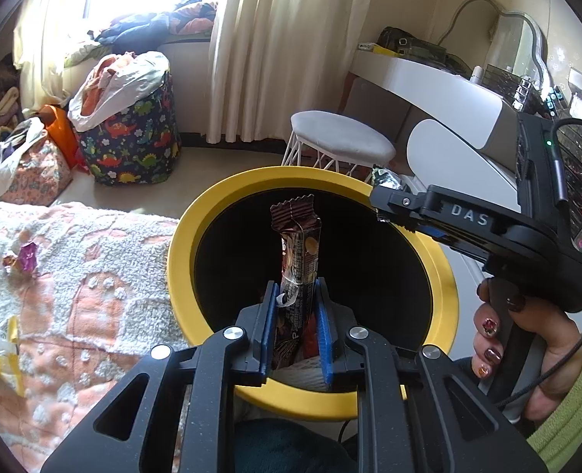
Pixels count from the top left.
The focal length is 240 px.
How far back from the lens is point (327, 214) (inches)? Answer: 12.1 inches
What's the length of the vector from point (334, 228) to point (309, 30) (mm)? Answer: 1021 millimetres
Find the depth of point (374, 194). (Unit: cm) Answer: 17.8 centimetres
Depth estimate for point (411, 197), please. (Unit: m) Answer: 0.146 metres
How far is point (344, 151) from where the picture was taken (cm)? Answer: 58.7 centimetres
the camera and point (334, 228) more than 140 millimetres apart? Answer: Yes
